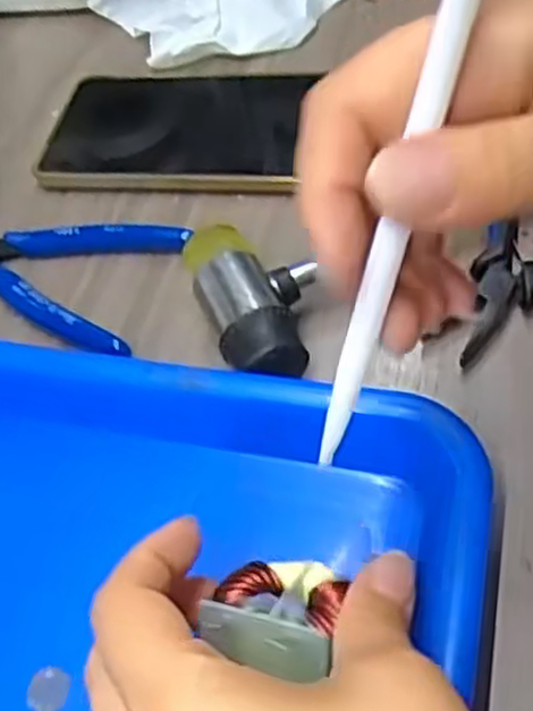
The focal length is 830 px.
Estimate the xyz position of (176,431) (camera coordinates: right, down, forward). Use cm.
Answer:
(-3.2, 2.7, 29.4)

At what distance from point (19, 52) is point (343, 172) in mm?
373

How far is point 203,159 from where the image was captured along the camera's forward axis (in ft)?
2.112

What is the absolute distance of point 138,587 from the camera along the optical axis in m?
0.202

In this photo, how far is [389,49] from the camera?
16.7cm

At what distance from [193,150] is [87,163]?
8.4 cm

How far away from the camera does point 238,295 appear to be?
0.302 metres

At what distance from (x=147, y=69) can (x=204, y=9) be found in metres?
0.046

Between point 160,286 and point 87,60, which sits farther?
point 87,60

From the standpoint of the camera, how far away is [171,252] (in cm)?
35.7

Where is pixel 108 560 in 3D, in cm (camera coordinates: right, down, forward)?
(-5.5, 7.0, 28.7)

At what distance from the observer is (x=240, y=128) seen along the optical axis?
0.620 m

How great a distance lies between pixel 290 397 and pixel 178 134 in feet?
1.324

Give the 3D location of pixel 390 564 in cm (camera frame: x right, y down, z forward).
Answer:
(3.3, 5.6, 22.7)

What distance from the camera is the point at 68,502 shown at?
29.8 cm

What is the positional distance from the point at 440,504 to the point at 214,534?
0.079 m

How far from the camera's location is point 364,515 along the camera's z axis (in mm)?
273

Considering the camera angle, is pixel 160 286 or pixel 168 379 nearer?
pixel 168 379

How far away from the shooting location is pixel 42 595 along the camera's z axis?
0.935 ft

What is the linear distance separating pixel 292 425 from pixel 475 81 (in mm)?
143

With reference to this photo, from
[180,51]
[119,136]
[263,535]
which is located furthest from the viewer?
[119,136]

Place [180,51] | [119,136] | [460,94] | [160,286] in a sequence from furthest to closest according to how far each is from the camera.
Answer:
1. [119,136]
2. [180,51]
3. [160,286]
4. [460,94]

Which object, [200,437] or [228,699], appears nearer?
[228,699]
